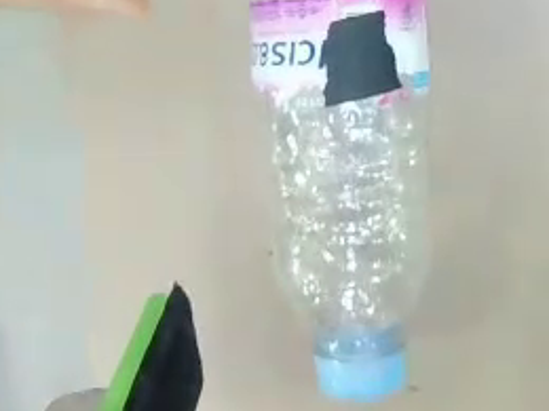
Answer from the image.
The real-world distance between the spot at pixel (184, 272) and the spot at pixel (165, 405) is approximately 19.1 cm.
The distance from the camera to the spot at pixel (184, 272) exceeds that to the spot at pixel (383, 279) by 6.6 cm.
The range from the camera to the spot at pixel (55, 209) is 141.6 cm.
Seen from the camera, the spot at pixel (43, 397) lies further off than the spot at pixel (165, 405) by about 142.7 cm.
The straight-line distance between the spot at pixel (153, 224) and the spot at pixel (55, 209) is 115.9 cm.
